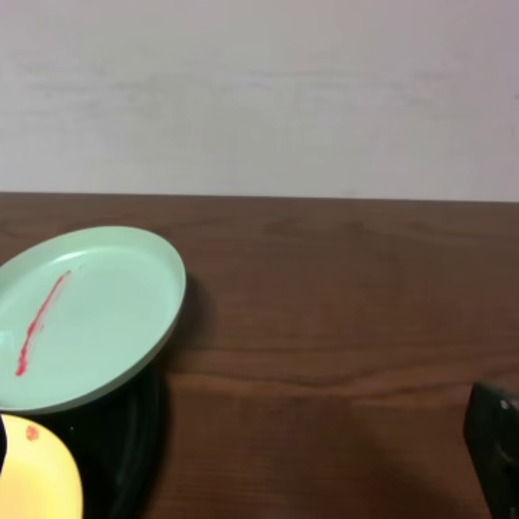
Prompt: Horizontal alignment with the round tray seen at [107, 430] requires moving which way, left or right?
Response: left

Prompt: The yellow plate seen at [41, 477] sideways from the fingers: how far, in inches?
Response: 3.8 inches to the left

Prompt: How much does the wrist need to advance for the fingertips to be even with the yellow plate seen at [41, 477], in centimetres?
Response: 10.6 centimetres

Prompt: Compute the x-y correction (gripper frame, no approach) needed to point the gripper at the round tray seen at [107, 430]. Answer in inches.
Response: 2.9 inches to the left, then 5.9 inches down

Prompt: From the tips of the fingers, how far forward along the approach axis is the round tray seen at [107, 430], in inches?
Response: 5.9 inches

